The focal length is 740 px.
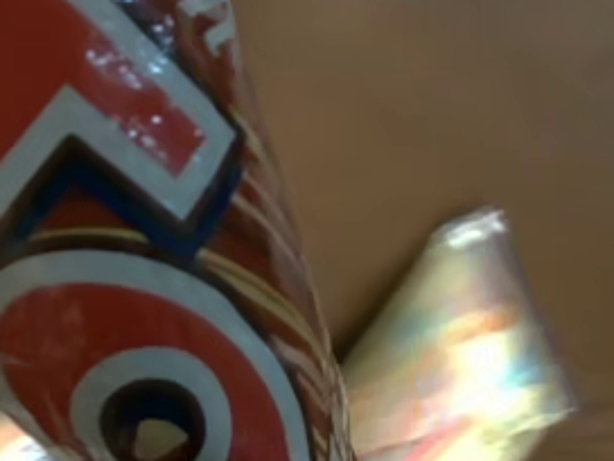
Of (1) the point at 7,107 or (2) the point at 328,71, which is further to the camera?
(2) the point at 328,71

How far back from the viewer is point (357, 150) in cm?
36.4

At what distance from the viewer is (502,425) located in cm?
38.2

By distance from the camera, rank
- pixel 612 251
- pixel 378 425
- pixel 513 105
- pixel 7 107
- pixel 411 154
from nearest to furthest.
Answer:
pixel 7 107
pixel 378 425
pixel 411 154
pixel 513 105
pixel 612 251

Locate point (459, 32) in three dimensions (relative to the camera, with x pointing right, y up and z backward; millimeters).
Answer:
(82, 107, -407)

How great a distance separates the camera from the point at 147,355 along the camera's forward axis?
2.40 inches

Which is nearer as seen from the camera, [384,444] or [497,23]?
[384,444]

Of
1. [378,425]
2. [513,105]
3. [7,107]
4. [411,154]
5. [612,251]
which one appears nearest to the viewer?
[7,107]

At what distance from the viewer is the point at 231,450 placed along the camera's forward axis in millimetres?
62

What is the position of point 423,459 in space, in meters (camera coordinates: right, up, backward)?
(0.054, -0.108, -0.344)

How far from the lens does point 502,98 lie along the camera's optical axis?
1.399ft

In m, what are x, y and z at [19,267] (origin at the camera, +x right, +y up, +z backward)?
(-0.024, -0.003, -0.060)

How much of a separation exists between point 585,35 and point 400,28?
0.157 m

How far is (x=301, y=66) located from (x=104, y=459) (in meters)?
0.299

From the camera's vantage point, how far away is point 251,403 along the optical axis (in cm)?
6.4

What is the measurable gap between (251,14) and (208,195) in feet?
0.914

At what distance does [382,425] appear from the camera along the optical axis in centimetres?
32.9

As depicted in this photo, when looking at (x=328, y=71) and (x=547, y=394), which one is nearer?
(x=328, y=71)

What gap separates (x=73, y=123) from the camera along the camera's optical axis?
6.1 cm

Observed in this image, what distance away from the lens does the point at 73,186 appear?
0.199 feet

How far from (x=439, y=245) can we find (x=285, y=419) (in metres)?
0.330

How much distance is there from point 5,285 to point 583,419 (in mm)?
470
